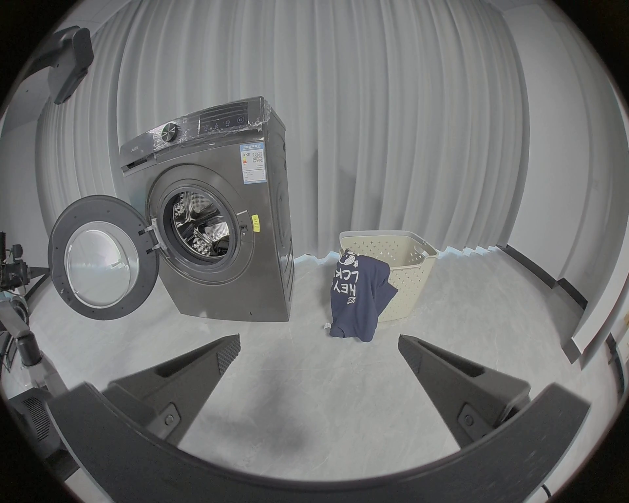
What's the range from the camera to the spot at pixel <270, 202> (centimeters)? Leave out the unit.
47.5
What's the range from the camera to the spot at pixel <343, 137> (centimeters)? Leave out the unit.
87.4
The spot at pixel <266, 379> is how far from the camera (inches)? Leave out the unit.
19.9
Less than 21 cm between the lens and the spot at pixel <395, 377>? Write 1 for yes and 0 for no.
0
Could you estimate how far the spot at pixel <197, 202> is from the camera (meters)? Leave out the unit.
0.757
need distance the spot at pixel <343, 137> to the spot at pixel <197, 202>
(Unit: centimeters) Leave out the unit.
88.6
